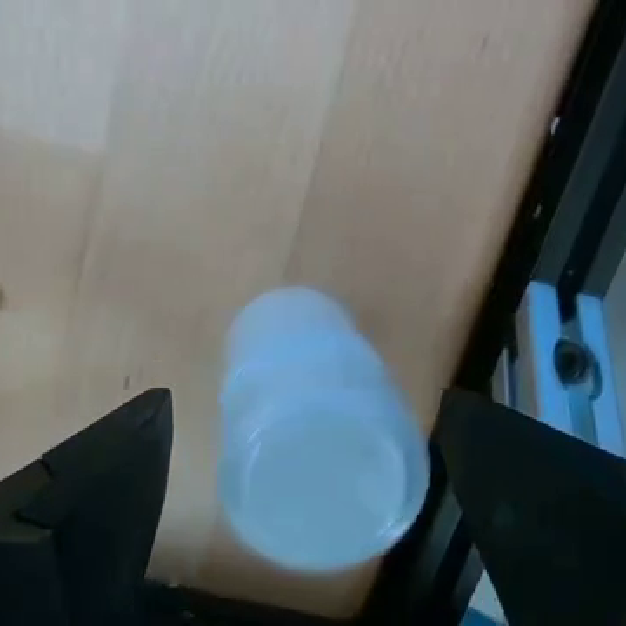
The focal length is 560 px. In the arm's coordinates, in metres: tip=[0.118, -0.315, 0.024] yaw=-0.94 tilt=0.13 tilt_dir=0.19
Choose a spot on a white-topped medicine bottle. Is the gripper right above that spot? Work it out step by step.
White-topped medicine bottle: pixel (319, 444)
Going straight down, the gripper lands at: (302, 416)
Error right in the picture ~ -0.001 m
Error up in the picture ~ 0.007 m (as if seen from straight overhead; perspective puts the point's pixel below the landing spot)
Picture right, in the arm's axes = (cos(yaw), sin(yaw)) = (cos(-0.94), sin(-0.94)) = (0.590, -0.808)
Picture up, in the arm's axes = (-sin(yaw), cos(yaw)) = (0.808, 0.590)
Move = error right * picture right + error up * picture up = -0.001 * (0.590, -0.808) + 0.007 * (0.808, 0.590) = (0.005, 0.005) m
New position = tip + move = (0.118, -0.315) + (0.005, 0.005) = (0.123, -0.310) m
Distance to move = sqrt(0.005**2 + 0.005**2) = 0.007 m
Lined up (within 0.02 m)? 0.007 < 0.02, so yes
